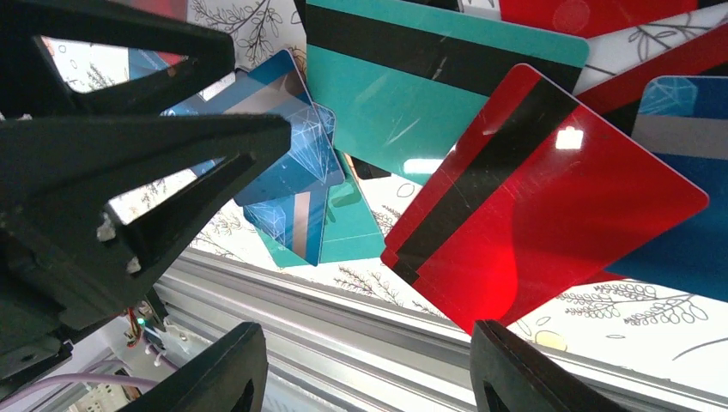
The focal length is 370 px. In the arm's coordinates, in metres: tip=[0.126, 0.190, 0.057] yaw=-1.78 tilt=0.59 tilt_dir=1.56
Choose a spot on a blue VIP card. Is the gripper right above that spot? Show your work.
Blue VIP card: pixel (681, 124)
Spot straight below the gripper: (451, 242)
Gap right in the image: about 0.049 m
Gap up in the image: about 0.050 m
Image right, in the arm's axes = (cos(yaw), sin(yaw)) = (cos(-1.78), sin(-1.78)) = (-0.208, -0.978)
Image up, in the arm's axes = (-sin(yaw), cos(yaw)) = (0.978, -0.208)
Move = gap right * image right + gap up * image up = 0.049 * (-0.208, -0.978) + 0.050 * (0.978, -0.208) = (0.039, -0.058) m
Goal = tip + move = (0.126, 0.190) + (0.039, -0.058) = (0.165, 0.132) m
Length of the move = sqrt(0.039^2 + (-0.058)^2) = 0.070 m
Lined up (within 0.02 m)? 0.070 >= 0.02, so no
